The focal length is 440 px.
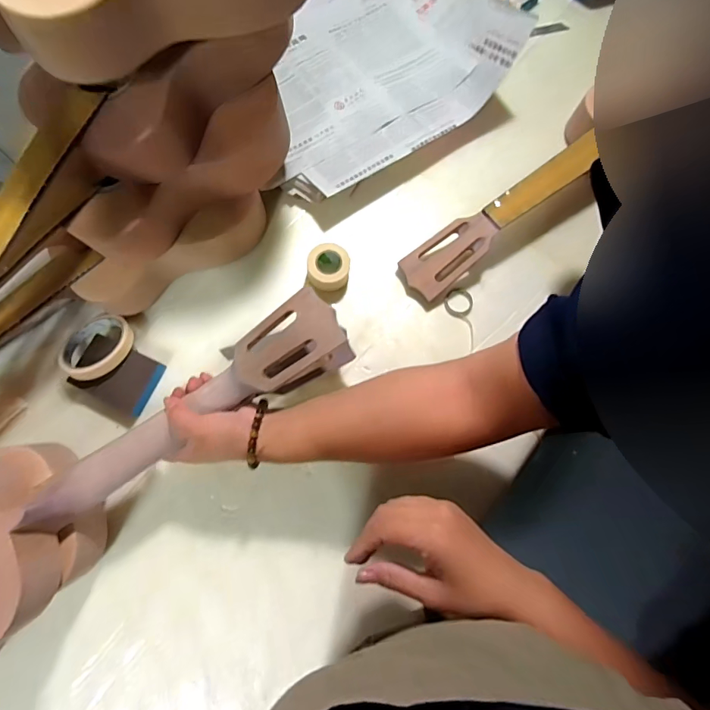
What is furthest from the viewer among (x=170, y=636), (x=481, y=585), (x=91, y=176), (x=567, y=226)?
(x=567, y=226)

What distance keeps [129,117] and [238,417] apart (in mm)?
309

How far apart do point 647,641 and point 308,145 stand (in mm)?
1244

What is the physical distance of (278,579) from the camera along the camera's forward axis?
1.678 ft

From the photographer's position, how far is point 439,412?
390 millimetres

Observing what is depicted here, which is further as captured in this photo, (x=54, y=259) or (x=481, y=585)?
(x=54, y=259)

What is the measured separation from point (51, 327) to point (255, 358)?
1.120 feet

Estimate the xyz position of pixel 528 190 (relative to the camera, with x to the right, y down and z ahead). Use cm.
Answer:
(22.0, -21.4, 56.2)

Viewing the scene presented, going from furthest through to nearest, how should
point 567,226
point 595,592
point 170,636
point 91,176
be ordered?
point 595,592 > point 567,226 > point 170,636 > point 91,176

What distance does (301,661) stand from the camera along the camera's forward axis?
49.0 cm

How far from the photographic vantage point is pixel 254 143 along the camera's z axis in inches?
19.53

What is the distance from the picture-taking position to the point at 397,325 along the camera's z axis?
1.886 feet

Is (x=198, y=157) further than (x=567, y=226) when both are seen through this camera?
No

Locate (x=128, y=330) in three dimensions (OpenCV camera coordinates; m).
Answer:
(-0.286, -0.033, 0.531)

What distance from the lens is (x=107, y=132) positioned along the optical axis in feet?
1.253

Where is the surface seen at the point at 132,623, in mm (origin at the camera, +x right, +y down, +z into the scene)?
(-237, 278, 486)

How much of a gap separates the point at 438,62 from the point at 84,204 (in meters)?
0.544

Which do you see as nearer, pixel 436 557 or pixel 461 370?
pixel 436 557

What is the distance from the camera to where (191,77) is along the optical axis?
1.262 ft

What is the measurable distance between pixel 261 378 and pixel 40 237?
0.921 feet

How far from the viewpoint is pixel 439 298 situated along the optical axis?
1.878 feet

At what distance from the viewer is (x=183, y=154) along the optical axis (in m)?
0.434

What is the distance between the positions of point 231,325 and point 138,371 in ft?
0.416
